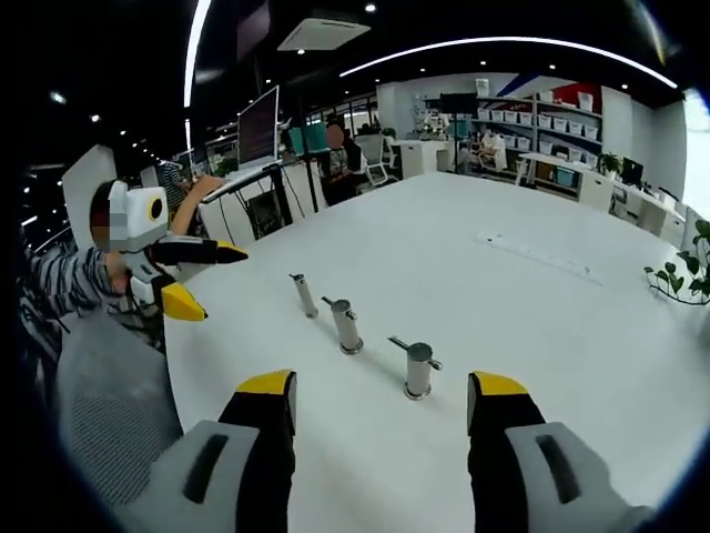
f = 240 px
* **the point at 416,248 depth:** 43.1 centimeters
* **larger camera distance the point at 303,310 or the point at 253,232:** The point at 253,232
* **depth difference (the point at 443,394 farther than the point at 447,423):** 2.6 centimeters
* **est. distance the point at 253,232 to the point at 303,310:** 183.4 centimeters
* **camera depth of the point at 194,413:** 17.6 centimeters
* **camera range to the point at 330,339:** 27.1 centimeters
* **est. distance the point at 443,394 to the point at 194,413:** 27.7 centimeters
